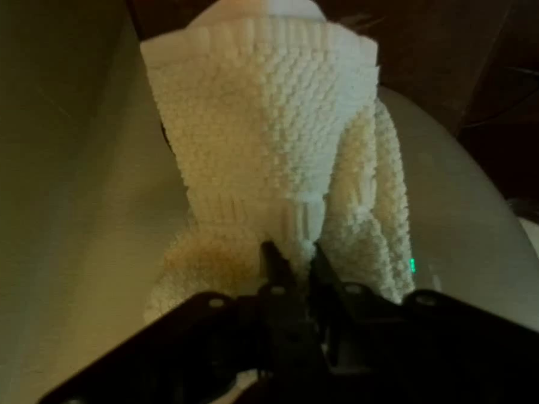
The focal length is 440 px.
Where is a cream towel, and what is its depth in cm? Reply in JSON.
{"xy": [276, 120], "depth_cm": 14.5}
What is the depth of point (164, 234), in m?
0.520
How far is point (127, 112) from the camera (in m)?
0.605
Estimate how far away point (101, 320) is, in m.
0.479
